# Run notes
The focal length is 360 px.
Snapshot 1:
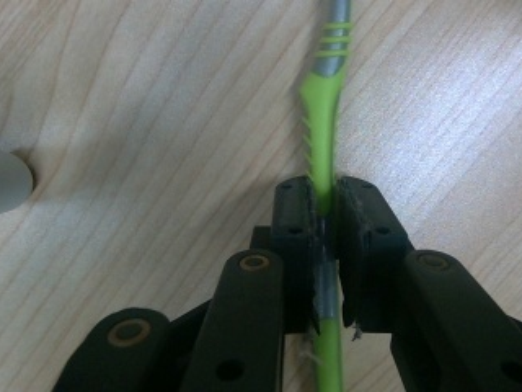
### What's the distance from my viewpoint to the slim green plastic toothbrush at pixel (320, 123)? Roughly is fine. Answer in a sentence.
It's about 0.08 meters away.

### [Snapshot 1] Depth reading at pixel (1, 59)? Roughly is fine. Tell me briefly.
About 0.11 meters.

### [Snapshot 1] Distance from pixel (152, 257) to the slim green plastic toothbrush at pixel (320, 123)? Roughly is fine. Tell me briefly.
About 0.07 meters apart.

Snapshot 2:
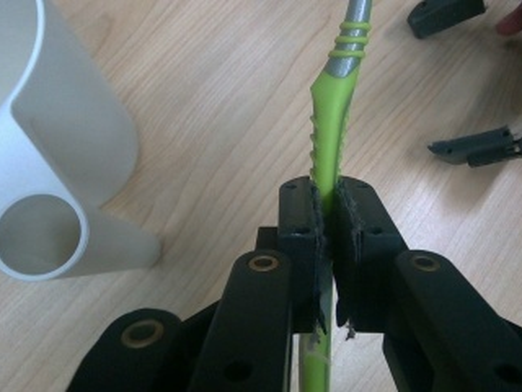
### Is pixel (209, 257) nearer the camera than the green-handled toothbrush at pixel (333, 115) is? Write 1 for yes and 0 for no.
0

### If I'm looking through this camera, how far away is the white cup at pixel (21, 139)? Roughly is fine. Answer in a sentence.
I'd say 0.09 meters.

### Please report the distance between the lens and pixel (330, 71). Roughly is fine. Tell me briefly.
Looks like 0.08 meters.

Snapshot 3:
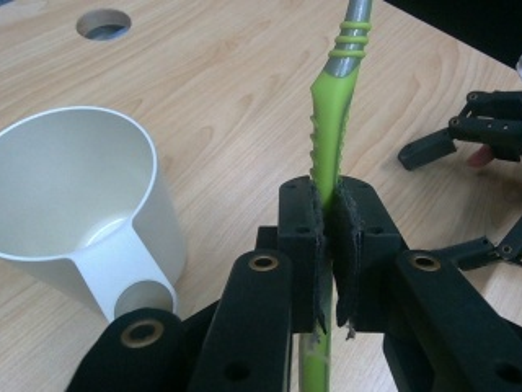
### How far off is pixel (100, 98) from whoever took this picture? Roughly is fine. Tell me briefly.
0.30 meters from the camera.

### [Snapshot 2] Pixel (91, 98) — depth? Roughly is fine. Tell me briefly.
0.13 meters from the camera.

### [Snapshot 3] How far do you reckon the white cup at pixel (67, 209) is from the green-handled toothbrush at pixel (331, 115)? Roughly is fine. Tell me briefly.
Estimated: 0.18 meters.

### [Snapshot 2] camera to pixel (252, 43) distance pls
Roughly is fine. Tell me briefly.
Close to 0.21 meters.

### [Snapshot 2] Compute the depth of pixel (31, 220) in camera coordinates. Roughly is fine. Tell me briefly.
Approximately 0.10 meters.

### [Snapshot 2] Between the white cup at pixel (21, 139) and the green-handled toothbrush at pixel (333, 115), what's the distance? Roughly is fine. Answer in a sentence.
I'd say 0.08 meters.

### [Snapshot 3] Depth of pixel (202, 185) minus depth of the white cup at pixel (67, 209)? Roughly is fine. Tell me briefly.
Roughly 0.05 meters farther from the camera.

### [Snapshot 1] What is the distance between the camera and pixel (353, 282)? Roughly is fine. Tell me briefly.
Roughly 0.08 meters from the viewpoint.

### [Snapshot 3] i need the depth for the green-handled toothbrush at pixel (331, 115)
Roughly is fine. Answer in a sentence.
It's roughly 0.08 meters from the lens.

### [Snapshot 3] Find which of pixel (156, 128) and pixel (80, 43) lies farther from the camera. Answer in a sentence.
I'd go with pixel (80, 43).

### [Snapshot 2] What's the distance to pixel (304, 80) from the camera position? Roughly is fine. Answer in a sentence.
That's 0.21 meters.

